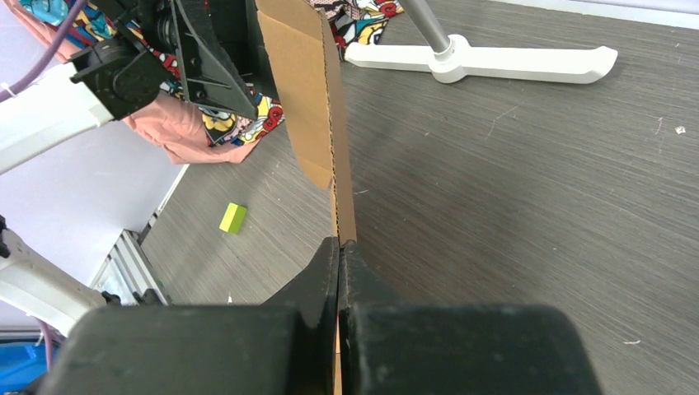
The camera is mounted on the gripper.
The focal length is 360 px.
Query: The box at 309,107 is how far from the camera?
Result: about 9.3 in
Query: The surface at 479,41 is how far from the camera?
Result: about 19.3 in
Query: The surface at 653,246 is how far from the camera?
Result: about 13.0 in
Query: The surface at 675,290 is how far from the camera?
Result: about 12.4 in
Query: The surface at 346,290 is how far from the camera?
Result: about 3.5 in
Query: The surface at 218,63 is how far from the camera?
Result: about 11.9 in
